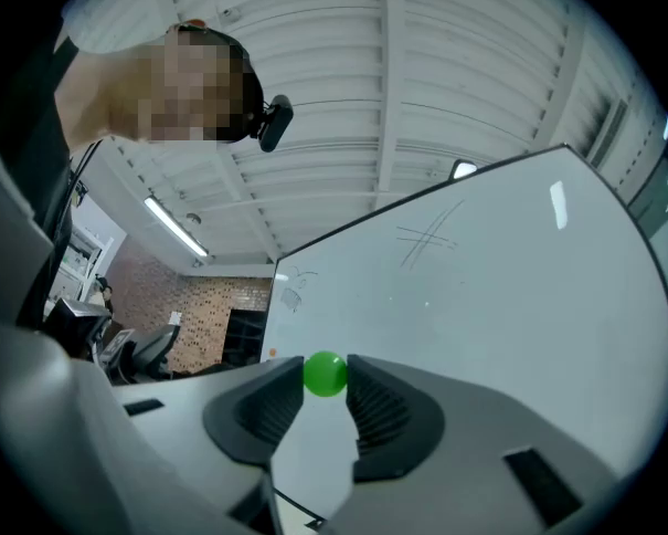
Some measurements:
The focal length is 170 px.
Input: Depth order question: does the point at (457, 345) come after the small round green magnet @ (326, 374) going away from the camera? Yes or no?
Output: Yes.
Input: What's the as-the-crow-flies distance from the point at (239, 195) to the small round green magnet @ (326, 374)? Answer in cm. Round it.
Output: I get 195 centimetres.
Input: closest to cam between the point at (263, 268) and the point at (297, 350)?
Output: The point at (297, 350) is closer.
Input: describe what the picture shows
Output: A gripper with two black fingers holds a round green object in front of a whiteboard, while a person with a device strapped to their head stands at the upper left.
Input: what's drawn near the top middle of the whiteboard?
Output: a few thin crossing lines
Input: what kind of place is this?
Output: It's an indoor workspace with a large whiteboard and a brick wall in the background.
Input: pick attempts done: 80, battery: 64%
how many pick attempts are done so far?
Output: 80 pick attempts
